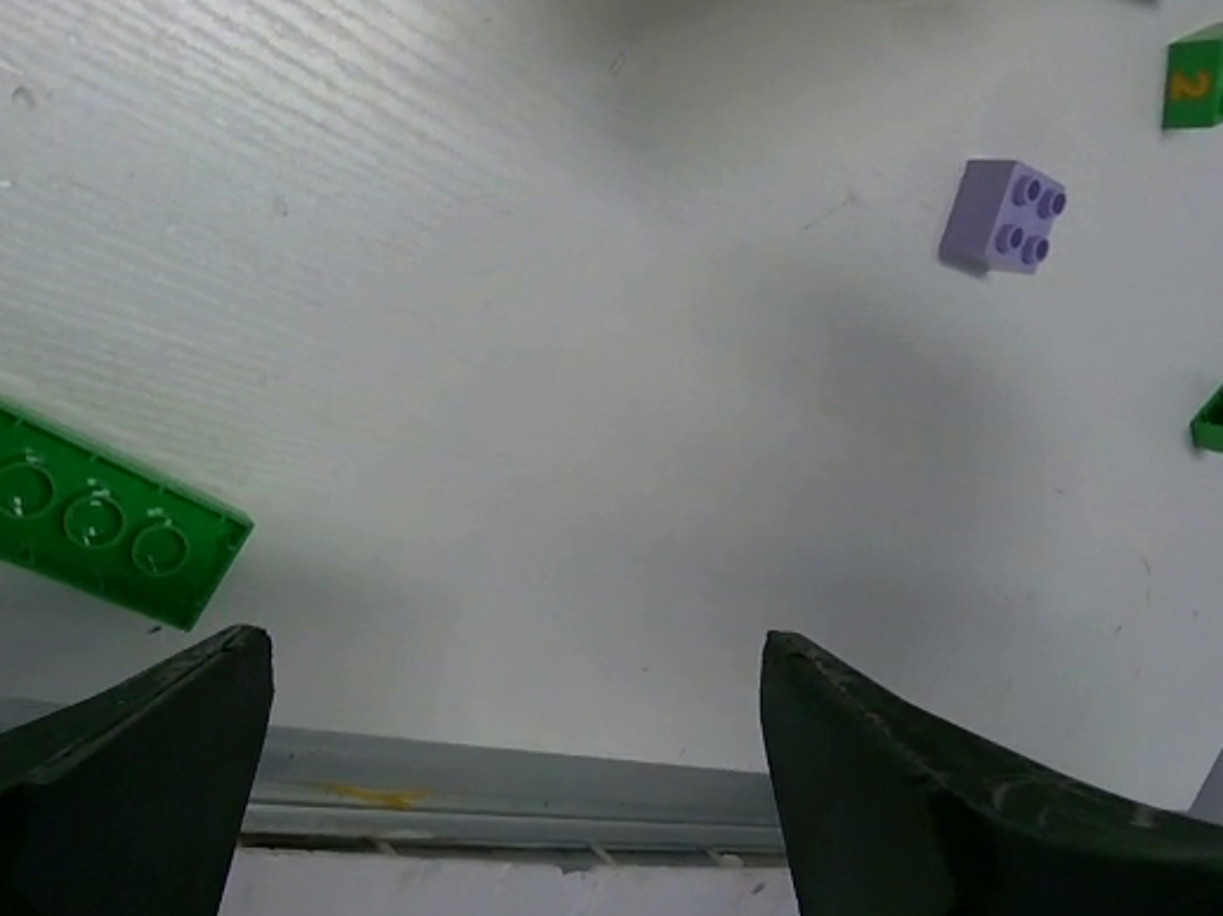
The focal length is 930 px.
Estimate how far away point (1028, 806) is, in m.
0.077
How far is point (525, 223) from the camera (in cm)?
24.8
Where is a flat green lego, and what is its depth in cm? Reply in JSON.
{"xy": [81, 508], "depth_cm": 20.9}
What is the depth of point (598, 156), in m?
0.252
